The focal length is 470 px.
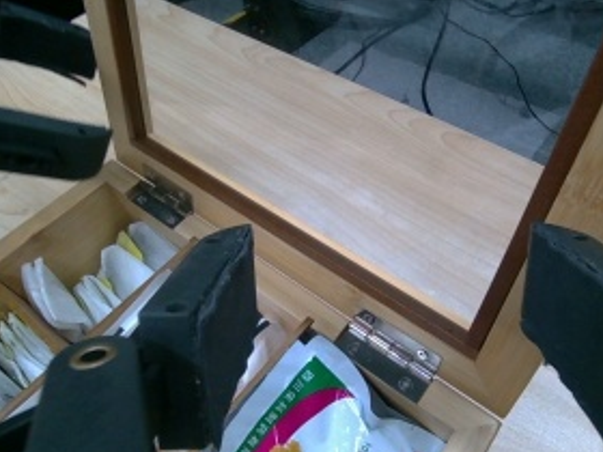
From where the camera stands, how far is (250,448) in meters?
0.172

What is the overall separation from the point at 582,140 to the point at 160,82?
39.0 cm

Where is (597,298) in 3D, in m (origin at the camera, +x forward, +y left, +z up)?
(0.071, -0.048, -0.012)

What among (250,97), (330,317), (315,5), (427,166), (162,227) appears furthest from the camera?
(315,5)

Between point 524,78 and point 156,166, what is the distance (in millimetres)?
1399

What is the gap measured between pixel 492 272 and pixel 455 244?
0.028 meters

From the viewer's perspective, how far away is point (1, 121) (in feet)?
0.551

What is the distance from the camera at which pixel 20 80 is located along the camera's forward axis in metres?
0.455

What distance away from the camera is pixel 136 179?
251mm

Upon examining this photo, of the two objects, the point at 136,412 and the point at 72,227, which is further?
the point at 72,227

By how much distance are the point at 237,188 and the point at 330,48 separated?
1473 millimetres

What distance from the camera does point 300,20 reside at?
1623 millimetres

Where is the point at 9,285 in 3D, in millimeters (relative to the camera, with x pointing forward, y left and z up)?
(238, 138, -28)

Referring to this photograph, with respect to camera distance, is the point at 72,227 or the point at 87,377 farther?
the point at 72,227

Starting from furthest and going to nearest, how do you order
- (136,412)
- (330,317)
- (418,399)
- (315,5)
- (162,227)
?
(315,5)
(162,227)
(330,317)
(418,399)
(136,412)

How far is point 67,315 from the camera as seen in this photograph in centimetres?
22.9

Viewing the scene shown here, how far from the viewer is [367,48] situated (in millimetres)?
1537

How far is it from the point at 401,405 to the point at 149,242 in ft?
0.506

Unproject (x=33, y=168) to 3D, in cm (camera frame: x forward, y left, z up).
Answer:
(18.1, 9.8, 2.1)

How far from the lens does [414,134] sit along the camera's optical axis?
1.138ft

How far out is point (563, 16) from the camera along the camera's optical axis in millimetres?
1501

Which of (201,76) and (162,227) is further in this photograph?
(201,76)

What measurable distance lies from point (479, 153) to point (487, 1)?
62.83 inches
